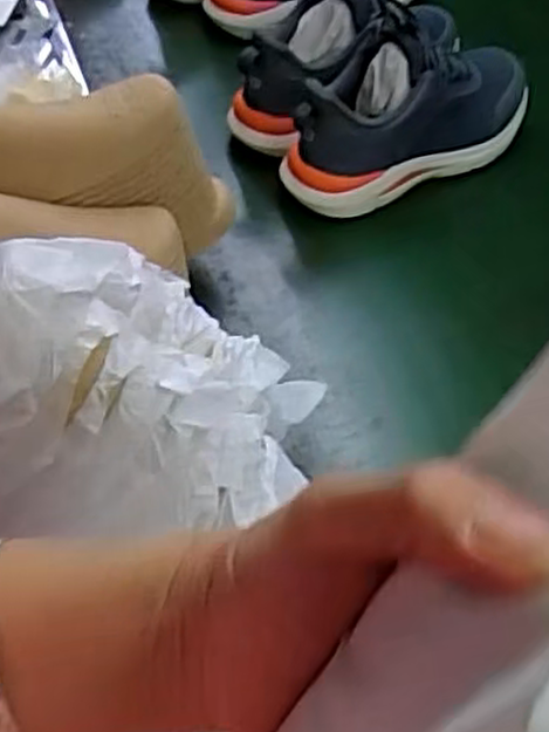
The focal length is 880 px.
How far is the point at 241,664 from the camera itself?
0.750 feet

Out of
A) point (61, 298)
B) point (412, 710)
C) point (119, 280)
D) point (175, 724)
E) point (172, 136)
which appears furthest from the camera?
point (172, 136)

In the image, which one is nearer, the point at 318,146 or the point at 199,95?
the point at 318,146

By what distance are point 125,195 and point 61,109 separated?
7.9cm

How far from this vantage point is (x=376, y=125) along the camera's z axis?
84.5 centimetres

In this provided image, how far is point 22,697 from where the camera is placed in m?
0.245

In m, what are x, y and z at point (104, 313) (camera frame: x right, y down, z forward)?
(-0.084, -0.026, 0.433)

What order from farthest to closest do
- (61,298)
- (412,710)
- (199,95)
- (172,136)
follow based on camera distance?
1. (199,95)
2. (172,136)
3. (61,298)
4. (412,710)

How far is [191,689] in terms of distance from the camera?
0.237 m

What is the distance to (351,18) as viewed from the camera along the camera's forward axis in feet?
2.920

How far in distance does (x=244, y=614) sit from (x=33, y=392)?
0.211 metres

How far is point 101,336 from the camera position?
0.420 metres

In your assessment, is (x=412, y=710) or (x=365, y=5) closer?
(x=412, y=710)

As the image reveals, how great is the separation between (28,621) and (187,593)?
47 mm

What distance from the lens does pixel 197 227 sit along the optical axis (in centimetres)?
74.7

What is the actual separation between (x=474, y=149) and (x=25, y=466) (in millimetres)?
674

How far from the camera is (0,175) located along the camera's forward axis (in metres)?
0.663

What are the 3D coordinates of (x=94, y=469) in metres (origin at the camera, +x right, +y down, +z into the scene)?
(-0.086, 0.049, 0.424)

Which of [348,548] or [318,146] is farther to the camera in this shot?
[318,146]

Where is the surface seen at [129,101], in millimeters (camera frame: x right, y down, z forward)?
(-109, -199, 658)

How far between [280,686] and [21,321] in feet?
0.757

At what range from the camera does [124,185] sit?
2.240 feet

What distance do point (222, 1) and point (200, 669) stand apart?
975 millimetres
